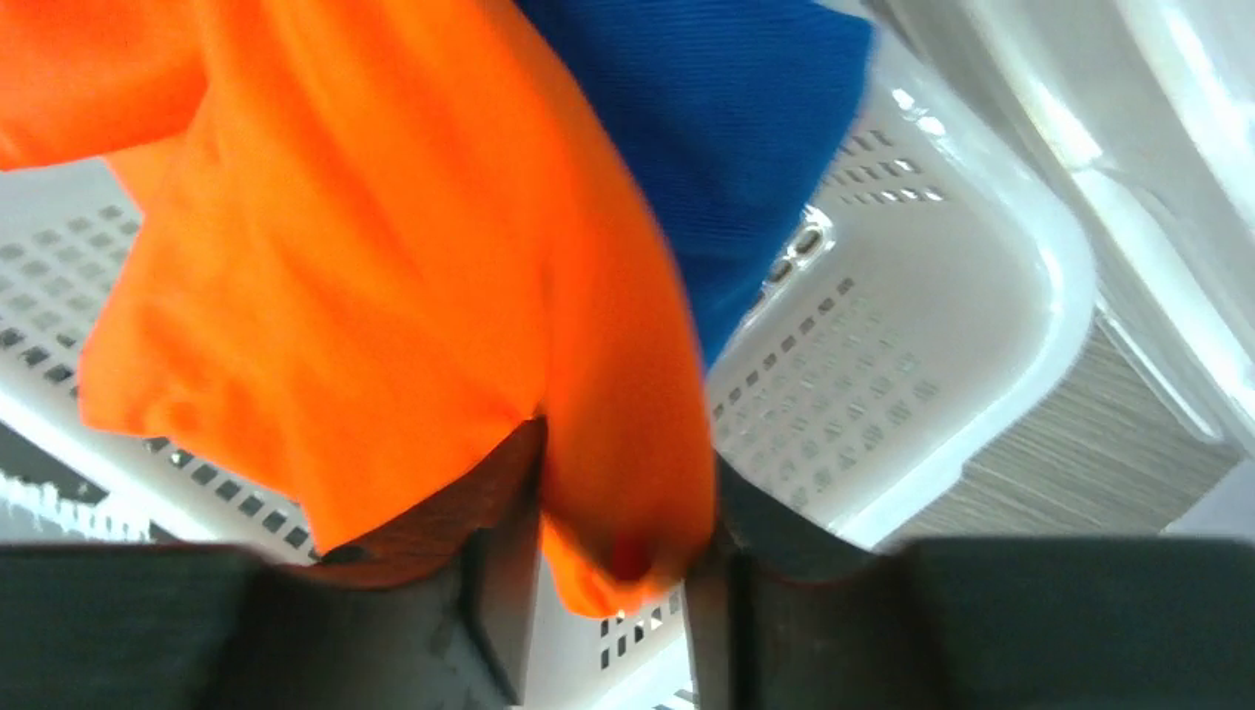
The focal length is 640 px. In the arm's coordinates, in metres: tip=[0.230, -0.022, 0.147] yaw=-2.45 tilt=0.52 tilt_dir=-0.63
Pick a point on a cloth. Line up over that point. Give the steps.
Cloth: at (398, 284)
Going straight down, the gripper lands at: (606, 440)
Offset right in the picture ≈ -0.047 m
Offset up in the picture ≈ 0.036 m
Picture right, in the arm's axes = (cos(yaw), sin(yaw)) = (cos(-2.45), sin(-2.45)) = (-0.770, -0.638)
Picture up, in the arm's axes = (-sin(yaw), cos(yaw)) = (0.638, -0.770)
Move = offset right × picture right + offset up × picture up = -0.047 × (-0.770, -0.638) + 0.036 × (0.638, -0.770) = (0.059, 0.002) m
Target = tip + move = (0.230, -0.022) + (0.059, 0.002) = (0.289, -0.020) m
Distance to move = √(0.059² + 0.002²) = 0.059 m
Lined up before moving (within 0.02 m)? 0.059 ≥ 0.02, so no
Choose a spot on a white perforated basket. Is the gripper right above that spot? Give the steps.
White perforated basket: at (907, 339)
Going straight down, the gripper lands at: (606, 440)
Offset right in the picture ≈ 0.083 m
Offset up in the picture ≈ 0.008 m
Picture right, in the arm's axes = (cos(yaw), sin(yaw)) = (cos(-2.45), sin(-2.45)) = (-0.770, -0.638)
Picture up, in the arm's axes = (-sin(yaw), cos(yaw)) = (0.638, -0.770)
Move = offset right × picture right + offset up × picture up = 0.083 × (-0.770, -0.638) + 0.008 × (0.638, -0.770) = (-0.059, -0.059) m
Target = tip + move = (0.230, -0.022) + (-0.059, -0.059) = (0.171, -0.081) m
Distance to move = √((-0.059)² + (-0.059)²) = 0.083 m
Lined up (within 0.02 m)? 0.083 ≥ 0.02, so no
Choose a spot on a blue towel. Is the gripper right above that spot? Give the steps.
Blue towel: at (721, 80)
Going straight down, the gripper lands at: (606, 440)
Offset right in the picture ≈ 0.022 m
Offset up in the picture ≈ 0.078 m
Picture right, in the arm's axes = (cos(yaw), sin(yaw)) = (cos(-2.45), sin(-2.45)) = (-0.770, -0.638)
Picture up, in the arm's axes = (-sin(yaw), cos(yaw)) = (0.638, -0.770)
Move = offset right × picture right + offset up × picture up = 0.022 × (-0.770, -0.638) + 0.078 × (0.638, -0.770) = (0.033, -0.074) m
Target = tip + move = (0.230, -0.022) + (0.033, -0.074) = (0.263, -0.096) m
Distance to move = √(0.033² + (-0.074)²) = 0.081 m
Lined up (within 0.02 m)? 0.081 ≥ 0.02, so no
